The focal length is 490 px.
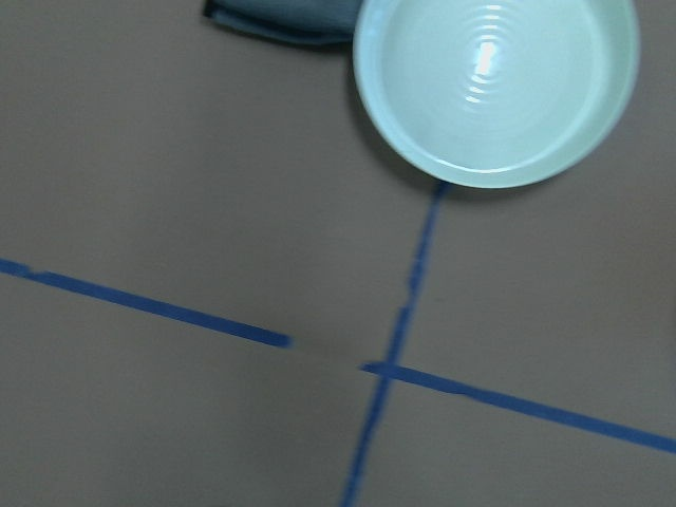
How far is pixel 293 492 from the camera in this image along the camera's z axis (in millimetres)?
339

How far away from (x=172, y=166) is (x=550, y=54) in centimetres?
27.3

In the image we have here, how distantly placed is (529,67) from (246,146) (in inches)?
7.99

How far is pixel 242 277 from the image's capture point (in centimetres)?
34.1

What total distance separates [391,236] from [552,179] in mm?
118

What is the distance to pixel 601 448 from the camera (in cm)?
33.6

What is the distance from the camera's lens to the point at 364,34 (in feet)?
1.063

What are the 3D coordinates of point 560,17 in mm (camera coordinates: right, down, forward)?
(152, -162, 336)

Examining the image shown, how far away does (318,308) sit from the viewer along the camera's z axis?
0.339 m

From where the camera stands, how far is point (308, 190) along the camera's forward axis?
0.340m

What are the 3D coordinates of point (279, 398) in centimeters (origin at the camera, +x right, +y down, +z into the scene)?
(-4.2, 10.2, 33.9)

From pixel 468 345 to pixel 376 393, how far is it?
71 mm

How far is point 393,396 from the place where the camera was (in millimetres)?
336

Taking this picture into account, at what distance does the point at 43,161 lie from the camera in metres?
0.344

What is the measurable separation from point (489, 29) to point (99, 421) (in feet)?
1.268

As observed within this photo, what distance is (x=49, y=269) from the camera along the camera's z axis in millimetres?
345

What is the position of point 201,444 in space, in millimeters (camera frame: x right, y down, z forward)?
(-96, 134, 341)

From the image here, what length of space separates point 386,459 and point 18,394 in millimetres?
264
